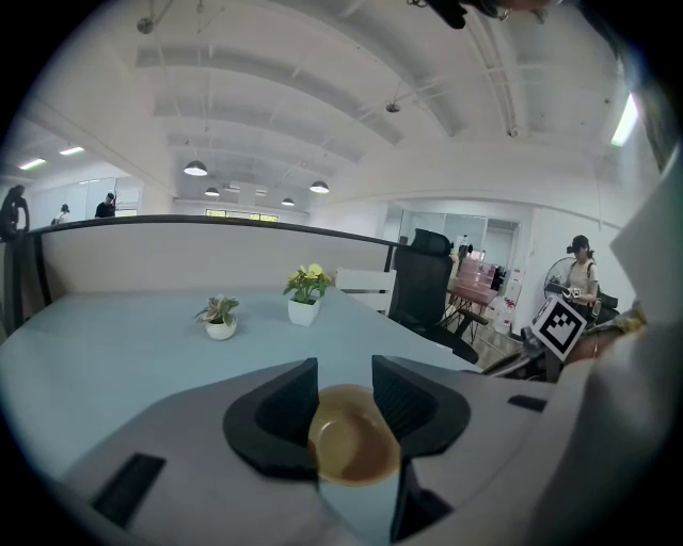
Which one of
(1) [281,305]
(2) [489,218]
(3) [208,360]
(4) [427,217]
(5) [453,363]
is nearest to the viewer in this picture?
(3) [208,360]

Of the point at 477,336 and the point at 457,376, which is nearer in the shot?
the point at 457,376

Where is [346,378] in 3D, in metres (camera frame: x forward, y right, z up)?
(0.254, 0.002, -0.181)

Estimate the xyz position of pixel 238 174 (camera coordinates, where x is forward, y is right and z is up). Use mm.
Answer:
(3916, -3260, 3087)

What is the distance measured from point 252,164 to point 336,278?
5166 mm

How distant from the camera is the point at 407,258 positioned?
3.487 feet

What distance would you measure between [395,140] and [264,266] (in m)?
4.17

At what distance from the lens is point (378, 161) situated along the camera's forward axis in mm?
3563

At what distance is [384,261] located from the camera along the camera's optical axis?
1038 millimetres

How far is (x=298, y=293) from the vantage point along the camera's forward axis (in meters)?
0.38

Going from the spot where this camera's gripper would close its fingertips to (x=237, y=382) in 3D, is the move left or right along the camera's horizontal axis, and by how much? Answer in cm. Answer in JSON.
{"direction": "left", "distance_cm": 5.8}

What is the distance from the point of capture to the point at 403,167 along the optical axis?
313.8 centimetres

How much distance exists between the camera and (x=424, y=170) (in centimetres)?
282.7

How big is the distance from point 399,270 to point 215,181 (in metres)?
5.97

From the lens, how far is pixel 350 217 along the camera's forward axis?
4555 mm

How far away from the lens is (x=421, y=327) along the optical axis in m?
0.72

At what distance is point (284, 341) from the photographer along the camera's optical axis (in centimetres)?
32.3

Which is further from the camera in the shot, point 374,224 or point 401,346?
point 374,224

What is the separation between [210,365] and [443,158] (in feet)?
13.11

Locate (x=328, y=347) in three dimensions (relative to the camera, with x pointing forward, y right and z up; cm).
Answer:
(33.3, -3.7, -15.8)

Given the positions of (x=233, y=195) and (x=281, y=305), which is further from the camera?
(x=233, y=195)

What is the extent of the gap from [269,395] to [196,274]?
2.082ft

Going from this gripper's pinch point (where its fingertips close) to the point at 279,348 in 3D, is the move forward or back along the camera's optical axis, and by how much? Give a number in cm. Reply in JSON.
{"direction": "forward", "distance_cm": 18.9}

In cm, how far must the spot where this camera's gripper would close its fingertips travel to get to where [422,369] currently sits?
4.9

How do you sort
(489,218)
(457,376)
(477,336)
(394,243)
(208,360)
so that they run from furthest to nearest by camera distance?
(489,218), (477,336), (394,243), (208,360), (457,376)

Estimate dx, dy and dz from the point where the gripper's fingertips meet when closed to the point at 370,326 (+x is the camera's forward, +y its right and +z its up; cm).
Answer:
(33.9, 6.6, -9.7)

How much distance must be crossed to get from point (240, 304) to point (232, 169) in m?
5.59
